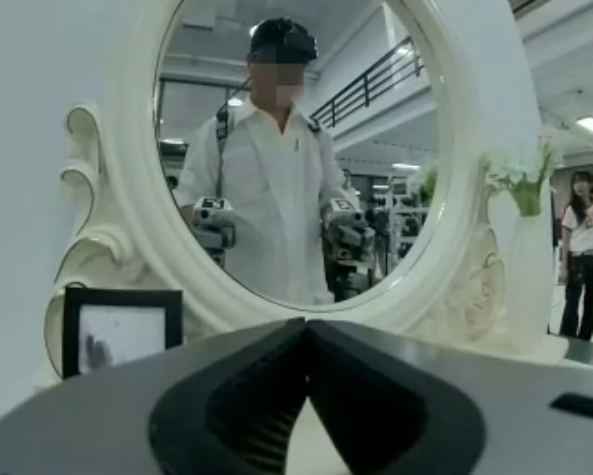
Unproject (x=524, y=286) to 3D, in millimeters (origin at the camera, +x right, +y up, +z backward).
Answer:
(353, -92, -361)

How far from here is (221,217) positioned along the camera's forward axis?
0.317m

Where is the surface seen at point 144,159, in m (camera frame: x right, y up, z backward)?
(-0.158, 0.076, -0.255)

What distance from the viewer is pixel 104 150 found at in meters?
0.233

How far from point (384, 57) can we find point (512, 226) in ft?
1.225

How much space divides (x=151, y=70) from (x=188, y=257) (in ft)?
0.715

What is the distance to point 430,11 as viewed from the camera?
1.155 ft

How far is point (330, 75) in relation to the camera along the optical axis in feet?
1.172

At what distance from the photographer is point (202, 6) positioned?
11.02 inches

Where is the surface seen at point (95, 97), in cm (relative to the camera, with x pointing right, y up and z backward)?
(-21.7, 13.9, -22.9)

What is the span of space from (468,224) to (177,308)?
1.348 feet

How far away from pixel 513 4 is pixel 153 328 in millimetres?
3802

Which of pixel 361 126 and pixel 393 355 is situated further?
pixel 361 126

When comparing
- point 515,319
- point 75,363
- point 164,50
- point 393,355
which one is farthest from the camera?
point 515,319

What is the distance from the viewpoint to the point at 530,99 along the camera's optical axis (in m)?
0.547

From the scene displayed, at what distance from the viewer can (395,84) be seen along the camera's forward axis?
390 millimetres

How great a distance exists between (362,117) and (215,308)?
0.328m

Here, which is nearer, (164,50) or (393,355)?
(393,355)

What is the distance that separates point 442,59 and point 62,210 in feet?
1.997

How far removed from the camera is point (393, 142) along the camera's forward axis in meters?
0.396

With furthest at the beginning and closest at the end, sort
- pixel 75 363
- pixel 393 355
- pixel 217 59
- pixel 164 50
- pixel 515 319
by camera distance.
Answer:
pixel 515 319 → pixel 217 59 → pixel 164 50 → pixel 75 363 → pixel 393 355

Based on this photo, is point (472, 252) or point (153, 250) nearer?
point (153, 250)

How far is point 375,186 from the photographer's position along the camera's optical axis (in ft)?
1.283
